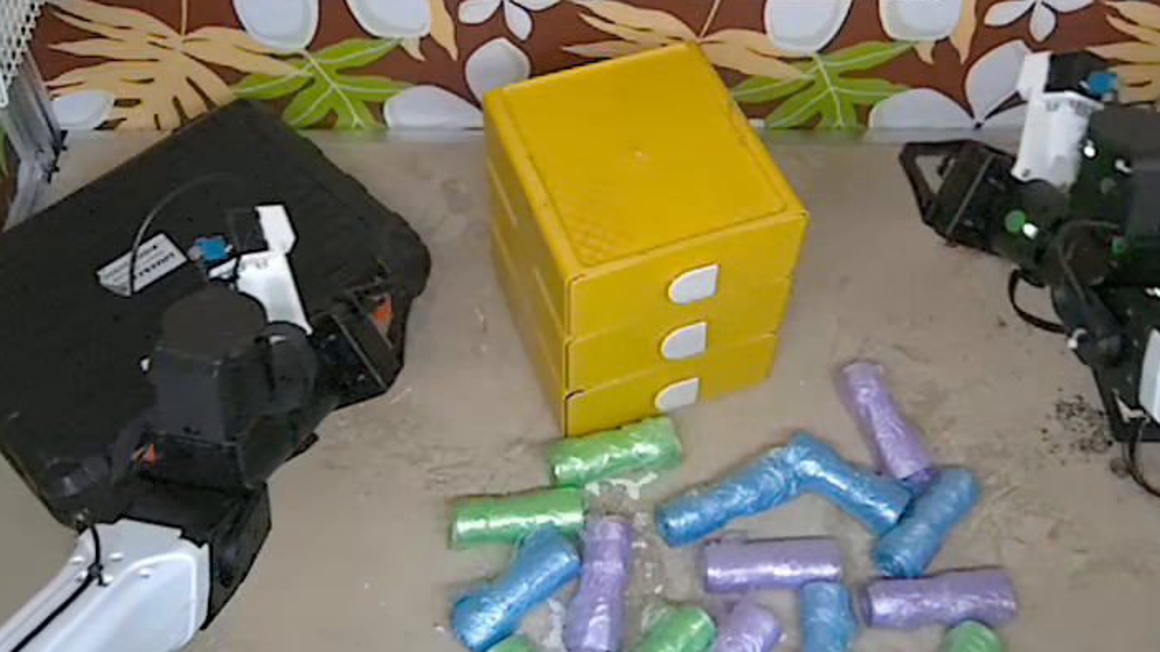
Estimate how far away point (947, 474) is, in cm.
96.8
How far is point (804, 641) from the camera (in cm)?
89.4
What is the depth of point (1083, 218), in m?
0.729
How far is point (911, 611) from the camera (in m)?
0.895
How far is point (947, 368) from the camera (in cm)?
106.1
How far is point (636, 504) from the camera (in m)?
0.975
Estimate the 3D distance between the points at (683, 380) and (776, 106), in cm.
39.5
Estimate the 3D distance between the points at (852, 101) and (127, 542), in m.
0.875
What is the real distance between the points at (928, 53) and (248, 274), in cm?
74.3
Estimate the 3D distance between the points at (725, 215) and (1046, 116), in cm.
22.7
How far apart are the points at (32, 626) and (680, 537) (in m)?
0.529
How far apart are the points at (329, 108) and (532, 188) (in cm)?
43.4
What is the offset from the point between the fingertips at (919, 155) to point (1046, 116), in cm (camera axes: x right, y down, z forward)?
5.8, -1.9, -9.1
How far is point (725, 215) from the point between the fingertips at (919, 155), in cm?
15.8
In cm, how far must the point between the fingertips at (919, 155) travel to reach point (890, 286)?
24.8
